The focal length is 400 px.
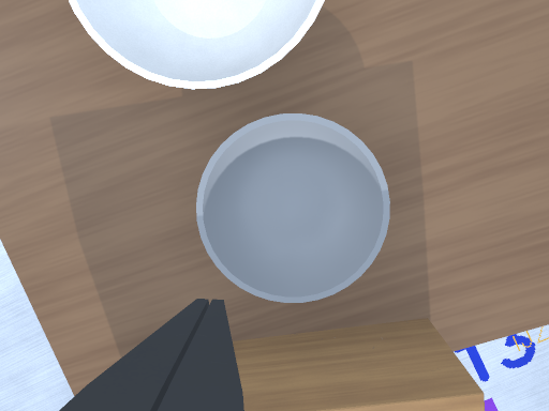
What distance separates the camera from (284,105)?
0.200m

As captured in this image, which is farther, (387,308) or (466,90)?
(387,308)

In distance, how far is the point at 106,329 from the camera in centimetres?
22.5

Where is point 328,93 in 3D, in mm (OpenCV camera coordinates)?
(27, -55, 198)

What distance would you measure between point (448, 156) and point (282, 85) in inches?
3.56

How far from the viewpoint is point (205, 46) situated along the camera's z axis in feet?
0.620

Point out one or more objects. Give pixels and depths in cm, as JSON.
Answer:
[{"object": "bowl", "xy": [293, 208], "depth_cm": 20.5}]

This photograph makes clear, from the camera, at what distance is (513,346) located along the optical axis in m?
0.220

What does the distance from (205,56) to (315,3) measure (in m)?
0.056

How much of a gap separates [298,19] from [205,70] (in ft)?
0.149

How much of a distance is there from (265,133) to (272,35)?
0.043 m

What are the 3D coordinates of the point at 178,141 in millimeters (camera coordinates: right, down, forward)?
(-49, -32, 205)

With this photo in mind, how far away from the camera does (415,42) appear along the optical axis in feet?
0.631

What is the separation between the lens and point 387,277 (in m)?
0.214

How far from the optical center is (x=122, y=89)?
20.1cm

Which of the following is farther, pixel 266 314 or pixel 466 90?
pixel 266 314

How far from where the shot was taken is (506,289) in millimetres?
213

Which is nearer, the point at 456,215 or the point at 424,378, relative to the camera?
the point at 424,378
